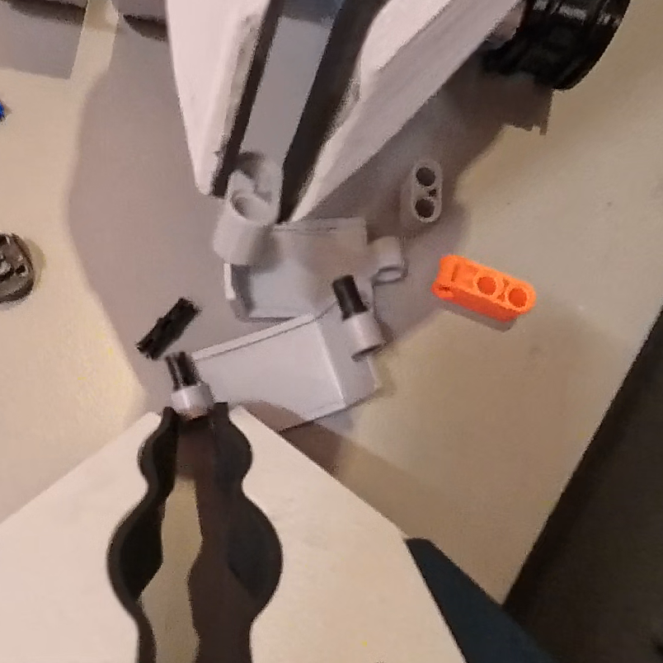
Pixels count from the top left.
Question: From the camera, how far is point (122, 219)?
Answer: about 16.3 cm

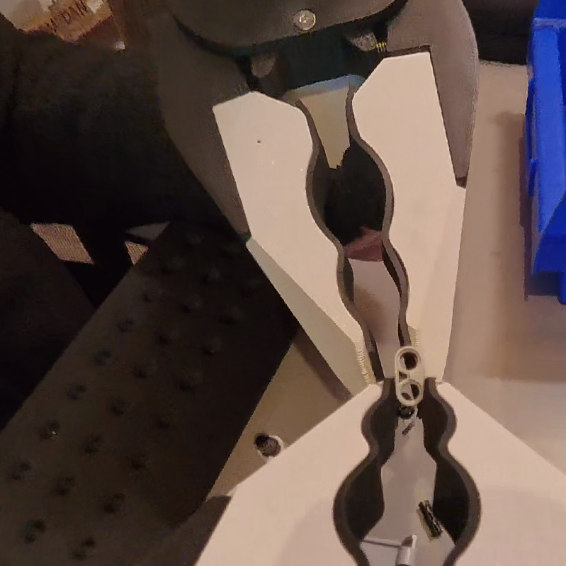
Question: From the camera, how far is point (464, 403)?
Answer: about 11.2 cm

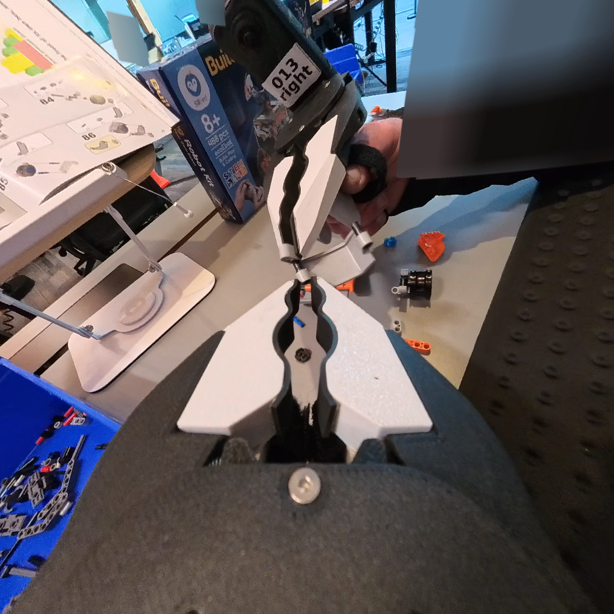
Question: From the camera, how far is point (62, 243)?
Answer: about 121.7 cm

